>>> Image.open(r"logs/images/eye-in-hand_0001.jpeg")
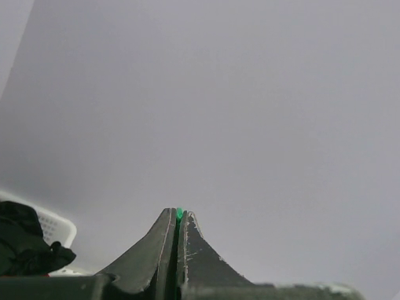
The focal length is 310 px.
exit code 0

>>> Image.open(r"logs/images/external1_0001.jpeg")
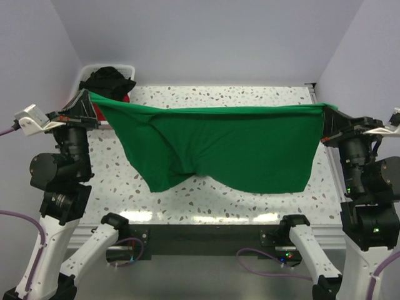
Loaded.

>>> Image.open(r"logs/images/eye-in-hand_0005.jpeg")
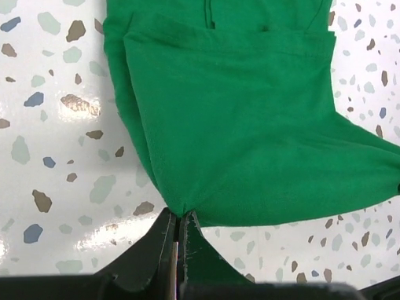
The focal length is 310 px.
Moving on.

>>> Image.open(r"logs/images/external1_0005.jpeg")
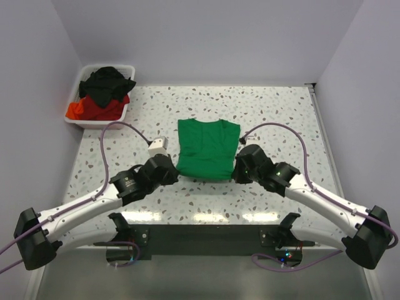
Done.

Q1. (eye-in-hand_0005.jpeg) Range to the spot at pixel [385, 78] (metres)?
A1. 0.409

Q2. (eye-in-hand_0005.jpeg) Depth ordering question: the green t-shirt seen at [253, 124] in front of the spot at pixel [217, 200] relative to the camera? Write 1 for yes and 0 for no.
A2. 0

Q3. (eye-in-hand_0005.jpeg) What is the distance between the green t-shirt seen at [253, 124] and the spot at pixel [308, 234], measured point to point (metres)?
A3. 0.156

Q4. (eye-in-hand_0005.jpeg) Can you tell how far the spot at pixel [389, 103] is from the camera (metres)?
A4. 0.411

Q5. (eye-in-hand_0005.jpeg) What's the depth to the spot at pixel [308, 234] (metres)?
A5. 0.346

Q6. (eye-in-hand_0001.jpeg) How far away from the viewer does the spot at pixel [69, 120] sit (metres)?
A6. 0.659

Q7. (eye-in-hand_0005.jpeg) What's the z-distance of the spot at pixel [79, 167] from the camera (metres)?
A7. 0.248

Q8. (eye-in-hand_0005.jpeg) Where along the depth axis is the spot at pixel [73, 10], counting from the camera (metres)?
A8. 0.251

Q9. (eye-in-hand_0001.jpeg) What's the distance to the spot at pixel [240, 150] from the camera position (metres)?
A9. 0.714

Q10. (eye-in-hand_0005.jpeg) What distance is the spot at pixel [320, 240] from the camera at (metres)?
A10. 0.353

